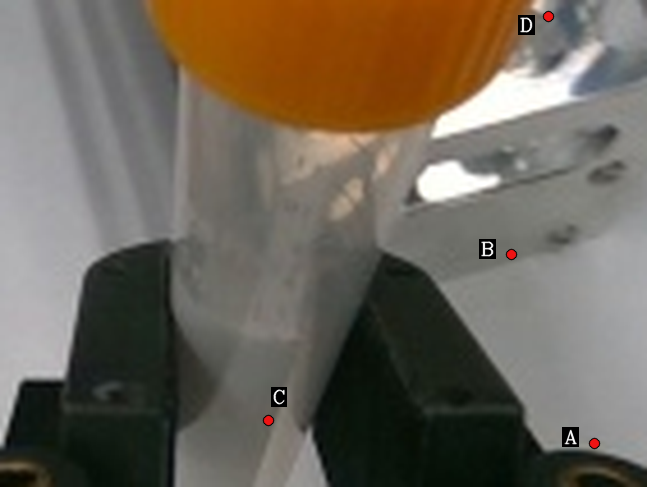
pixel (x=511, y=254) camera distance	27.4 centimetres.
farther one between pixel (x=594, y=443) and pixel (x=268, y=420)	Pixel (x=594, y=443).
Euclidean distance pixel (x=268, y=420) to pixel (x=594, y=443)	18.3 centimetres.
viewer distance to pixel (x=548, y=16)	22.3 centimetres.
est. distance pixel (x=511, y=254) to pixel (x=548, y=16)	7.2 centimetres.
